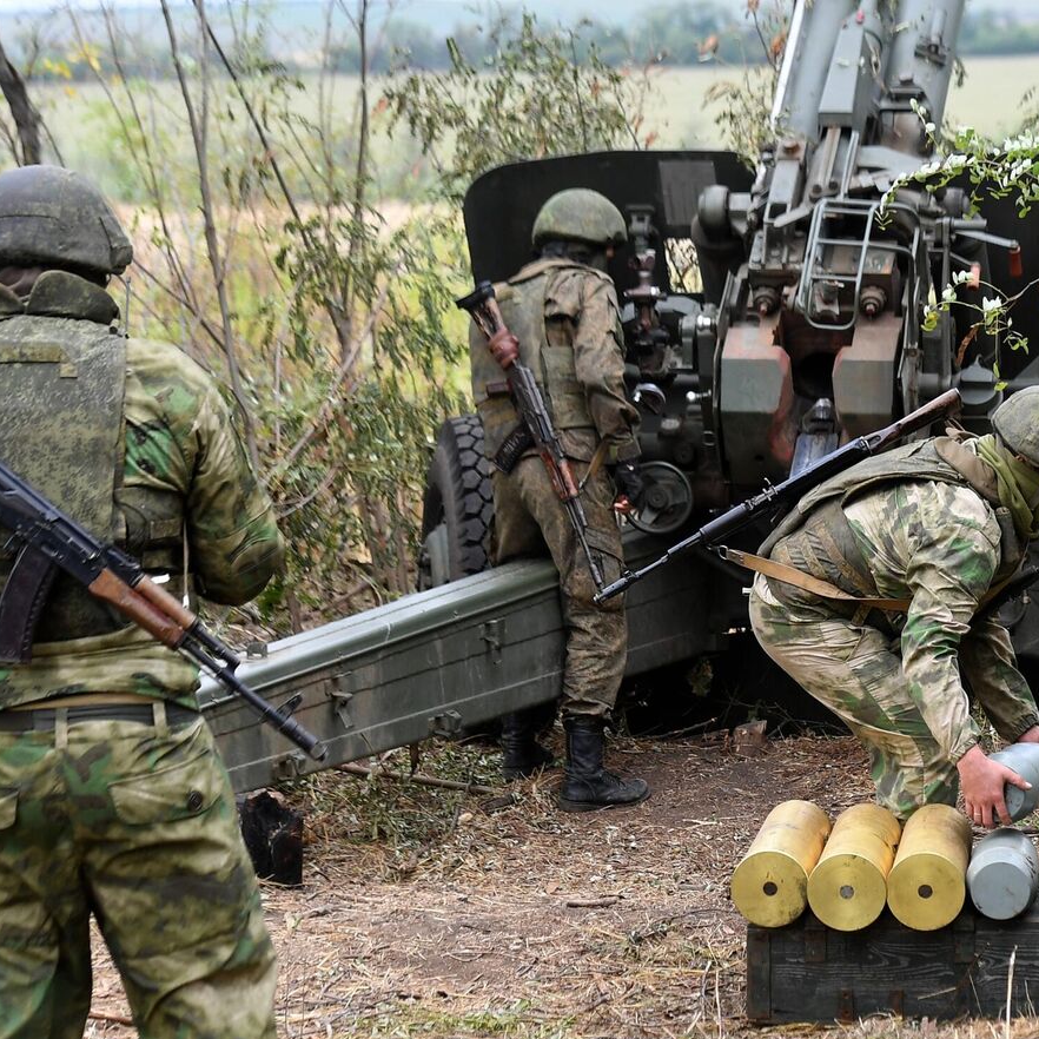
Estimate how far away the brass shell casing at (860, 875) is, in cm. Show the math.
Edges: (866, 803), (837, 931)
True size ≈ 27.4 cm
Apparent size = √((866 - 837)² + (931 - 803)²) = 131 px
Focal length ≈ 2090 px
Distance = focal length · true size / apparent size = 2090 · 27.4 / 131 = 437.1 cm
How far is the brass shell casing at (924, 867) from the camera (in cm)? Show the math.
Edges: (934, 804), (922, 931)
True size ≈ 26.4 cm
Apparent size = √((934 - 922)² + (931 - 804)²) = 128 px
Distance = focal length · true size / apparent size = 2090 · 26.4 / 128 = 431.1 cm
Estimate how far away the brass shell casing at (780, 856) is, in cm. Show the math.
Edges: (801, 800), (761, 928)
True size ≈ 28.2 cm
Apparent size = √((801 - 761)² + (928 - 800)²) = 134 px
Distance = focal length · true size / apparent size = 2090 · 28.2 / 134 = 439.8 cm
